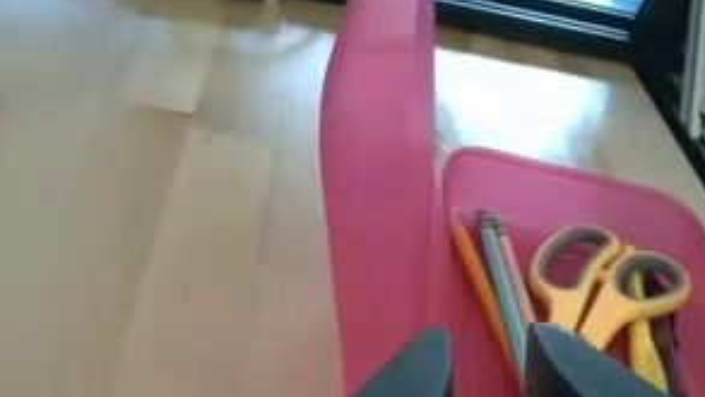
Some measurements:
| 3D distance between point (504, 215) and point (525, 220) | 1.2 cm |
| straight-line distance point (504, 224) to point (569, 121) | 17.5 cm |
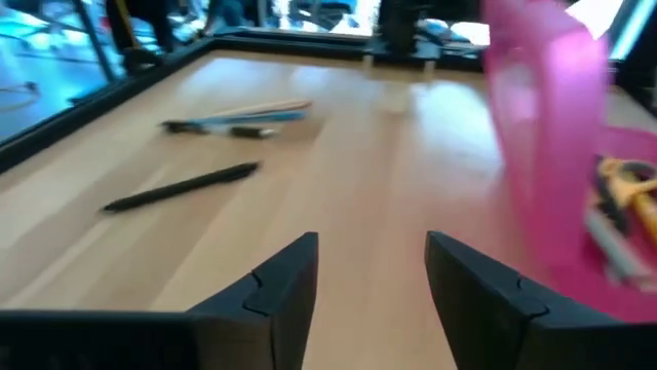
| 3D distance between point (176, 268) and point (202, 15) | 239.2 cm |
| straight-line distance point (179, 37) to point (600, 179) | 298.1 cm |
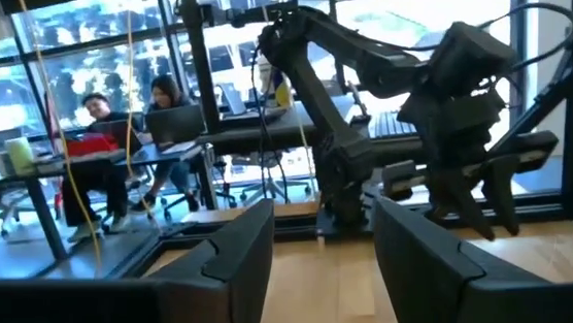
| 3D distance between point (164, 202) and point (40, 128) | 169.1 cm |
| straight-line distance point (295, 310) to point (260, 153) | 57.0 cm |
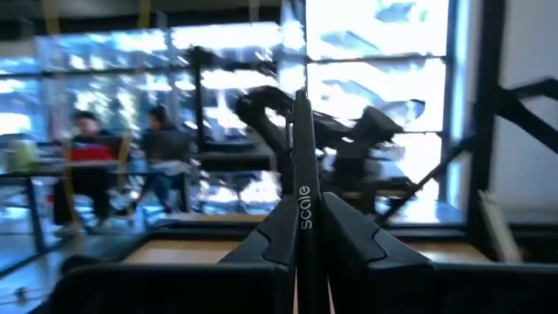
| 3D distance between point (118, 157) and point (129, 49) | 149.9 cm |
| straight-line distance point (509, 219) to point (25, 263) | 307.7 cm |
